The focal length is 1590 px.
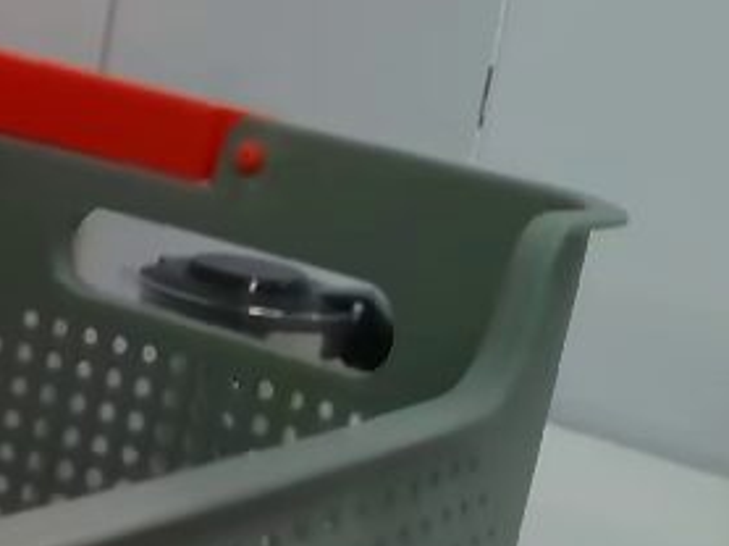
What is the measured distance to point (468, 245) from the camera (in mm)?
408

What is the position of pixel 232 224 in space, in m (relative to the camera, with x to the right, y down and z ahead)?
(-0.036, -0.013, 0.448)

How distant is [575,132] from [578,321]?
0.371 ft

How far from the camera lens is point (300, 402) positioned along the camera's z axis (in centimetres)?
44.0

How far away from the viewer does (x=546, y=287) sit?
323 millimetres

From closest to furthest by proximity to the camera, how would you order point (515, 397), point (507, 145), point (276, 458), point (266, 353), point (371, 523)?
point (276, 458) < point (371, 523) < point (515, 397) < point (266, 353) < point (507, 145)

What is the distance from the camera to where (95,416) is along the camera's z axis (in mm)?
469

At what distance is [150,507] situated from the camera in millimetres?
221

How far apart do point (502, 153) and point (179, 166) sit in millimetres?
528

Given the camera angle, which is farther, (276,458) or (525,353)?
(525,353)

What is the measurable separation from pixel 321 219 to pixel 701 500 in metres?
0.47

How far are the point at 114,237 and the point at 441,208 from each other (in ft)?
0.94

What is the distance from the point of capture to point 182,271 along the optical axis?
0.61m

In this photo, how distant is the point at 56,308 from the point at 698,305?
0.52 m

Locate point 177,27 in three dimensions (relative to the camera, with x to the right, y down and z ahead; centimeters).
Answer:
(-12.0, -15.9, 104.9)

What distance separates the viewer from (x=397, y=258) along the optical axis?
1.378ft

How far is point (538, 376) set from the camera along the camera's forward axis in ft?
1.15

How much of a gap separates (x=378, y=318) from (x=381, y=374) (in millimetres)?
173

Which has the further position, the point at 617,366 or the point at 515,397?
the point at 617,366

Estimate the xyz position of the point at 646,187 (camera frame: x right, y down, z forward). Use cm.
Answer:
(16.4, -5.0, 92.1)

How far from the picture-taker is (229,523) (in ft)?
0.81

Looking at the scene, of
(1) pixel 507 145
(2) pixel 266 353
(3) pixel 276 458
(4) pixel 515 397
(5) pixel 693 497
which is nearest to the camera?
(3) pixel 276 458

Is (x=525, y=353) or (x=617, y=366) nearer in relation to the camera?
(x=525, y=353)
